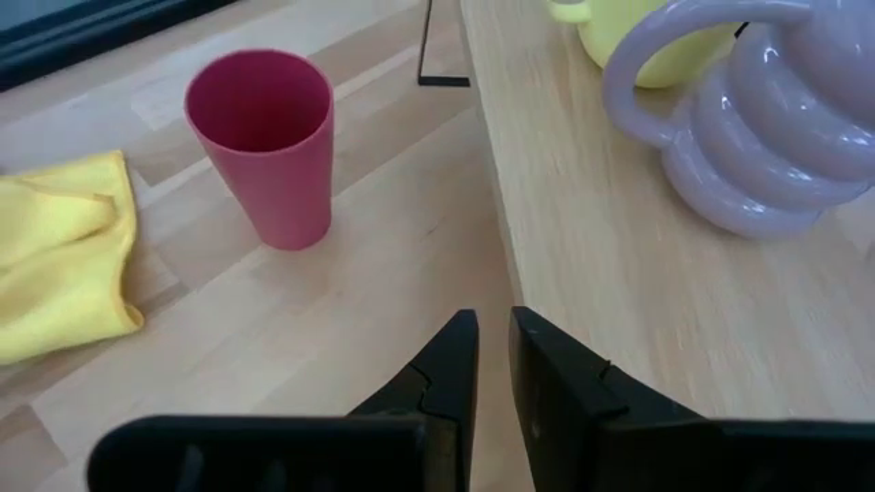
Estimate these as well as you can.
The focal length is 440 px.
Is the handle located at (645, 38) within a 200 millimetres straight-line reach from the fingertips of the gripper? yes
Moving the red tumbler located at (260, 97) so it sits at the handle located at (645, 38): farther from the camera, or closer to the camera? closer
In the wrist camera image, does the yellow cloth located at (69, 211) need to be moved right or left to be at the lime-yellow mug located at (606, 19)? right
If the robot picked up the lime-yellow mug located at (606, 19), which horizontal direction would it need to carry it to reach the red tumbler located at (260, 97)? left
Can you tell whether the handle located at (645, 38) is farther from the camera or closer to it than the yellow cloth located at (69, 211)? closer
To bring the red tumbler located at (260, 97) over to the lime-yellow mug located at (606, 19), does the robot need to move it down or up in the image? up
Would a 100 millimetres advance of the gripper leave its fingertips short of the spot where they're even with the lime-yellow mug located at (606, 19)? yes
To land on the red tumbler located at (260, 97), should the yellow cloth located at (69, 211) move up or down on screen? up
